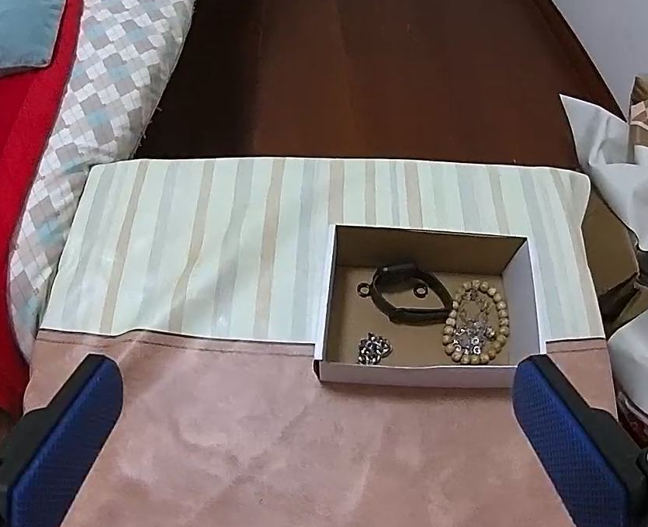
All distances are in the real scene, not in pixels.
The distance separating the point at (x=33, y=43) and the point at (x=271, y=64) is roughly 81.7 centimetres.
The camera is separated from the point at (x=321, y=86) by 121.9 centimetres.
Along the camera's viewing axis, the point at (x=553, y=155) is 111.5 centimetres out.
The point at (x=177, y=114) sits 117.3 centimetres from the camera.
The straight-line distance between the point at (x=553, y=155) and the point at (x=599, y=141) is 27.9 centimetres.
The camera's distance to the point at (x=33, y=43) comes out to 53.5 centimetres.
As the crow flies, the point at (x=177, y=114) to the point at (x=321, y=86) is 39.5 centimetres.
